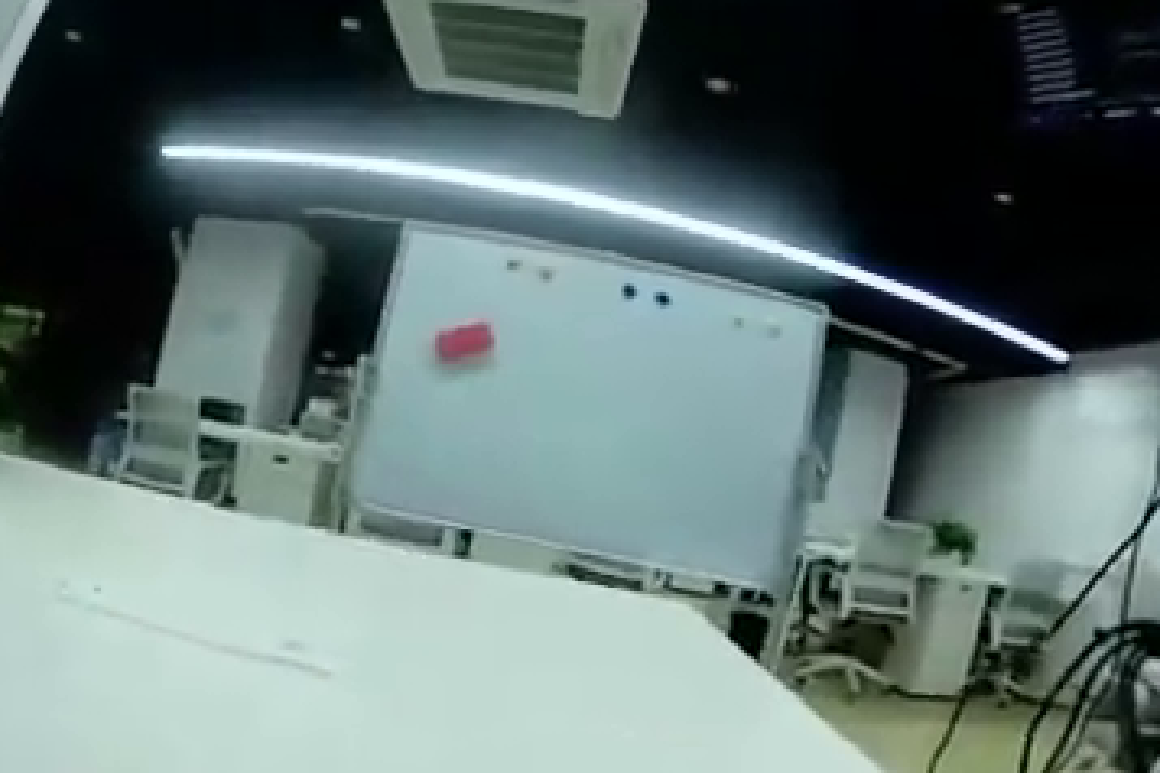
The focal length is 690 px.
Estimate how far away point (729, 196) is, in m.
3.685
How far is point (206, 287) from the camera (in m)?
5.386
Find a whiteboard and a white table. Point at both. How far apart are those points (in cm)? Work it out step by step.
Whiteboard: at (580, 401), depth ≈ 131.4 cm
White table: at (411, 742), depth ≈ 41.7 cm
Gap in the image plane ≈ 38.4 cm
Depth gap = 131.4 − 41.7 = 89.7 cm
Total distance = √(gap in the image plane² + depth gap²) = √(38.4² + 89.7²) = 97.6 cm
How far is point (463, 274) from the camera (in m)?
1.321
